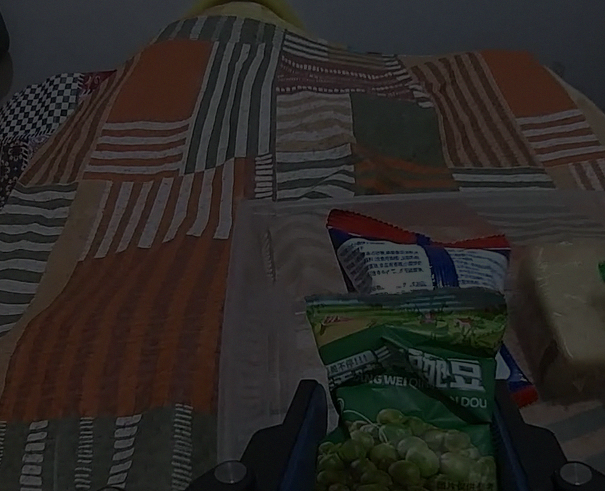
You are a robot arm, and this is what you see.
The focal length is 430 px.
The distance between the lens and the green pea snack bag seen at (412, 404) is 95mm.
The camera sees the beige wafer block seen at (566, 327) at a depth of 166mm.
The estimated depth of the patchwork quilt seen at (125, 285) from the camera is 296mm.
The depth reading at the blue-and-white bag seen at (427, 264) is 169mm.
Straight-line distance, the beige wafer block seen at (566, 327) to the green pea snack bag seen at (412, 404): 118mm.
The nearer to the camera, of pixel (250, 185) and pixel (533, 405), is pixel (533, 405).
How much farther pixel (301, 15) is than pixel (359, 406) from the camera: 1213mm.
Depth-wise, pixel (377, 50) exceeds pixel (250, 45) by 829mm.
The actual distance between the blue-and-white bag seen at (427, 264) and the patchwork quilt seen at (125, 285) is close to 222mm.
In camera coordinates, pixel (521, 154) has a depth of 458mm.
